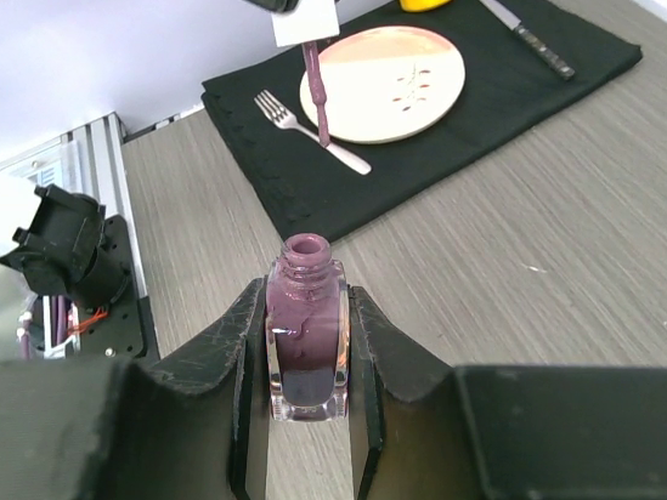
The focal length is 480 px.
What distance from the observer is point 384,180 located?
0.530 metres

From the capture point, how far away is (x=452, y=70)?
58.3 cm

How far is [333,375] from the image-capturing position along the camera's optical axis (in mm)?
120

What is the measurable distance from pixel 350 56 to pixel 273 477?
0.519m

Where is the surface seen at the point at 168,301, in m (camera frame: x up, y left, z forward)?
(-0.057, 0.182, 0.520)

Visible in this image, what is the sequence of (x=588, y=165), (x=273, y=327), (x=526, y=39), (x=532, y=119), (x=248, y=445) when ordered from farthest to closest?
1. (x=526, y=39)
2. (x=532, y=119)
3. (x=588, y=165)
4. (x=273, y=327)
5. (x=248, y=445)

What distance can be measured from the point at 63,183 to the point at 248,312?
65.2 centimetres

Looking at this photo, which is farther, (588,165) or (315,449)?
(588,165)

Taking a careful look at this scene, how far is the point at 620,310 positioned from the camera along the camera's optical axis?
420 millimetres

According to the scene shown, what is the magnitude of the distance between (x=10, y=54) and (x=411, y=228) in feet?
1.828

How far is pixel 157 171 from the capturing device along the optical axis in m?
0.627

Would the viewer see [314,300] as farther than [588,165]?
No

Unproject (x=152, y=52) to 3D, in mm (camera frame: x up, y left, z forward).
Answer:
(281, 258, 659)

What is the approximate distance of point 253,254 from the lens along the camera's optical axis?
1.734 ft

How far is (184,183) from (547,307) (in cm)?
44.3

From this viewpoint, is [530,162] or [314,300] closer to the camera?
[314,300]

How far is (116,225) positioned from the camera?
579 millimetres

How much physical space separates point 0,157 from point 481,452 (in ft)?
2.773

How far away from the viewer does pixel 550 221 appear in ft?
1.559

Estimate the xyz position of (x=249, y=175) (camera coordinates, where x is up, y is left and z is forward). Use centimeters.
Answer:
(9.1, 10.3, 57.8)

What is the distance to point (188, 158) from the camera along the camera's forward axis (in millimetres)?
628

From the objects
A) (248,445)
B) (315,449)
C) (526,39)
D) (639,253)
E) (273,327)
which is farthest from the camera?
(526,39)

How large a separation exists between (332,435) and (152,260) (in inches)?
11.52
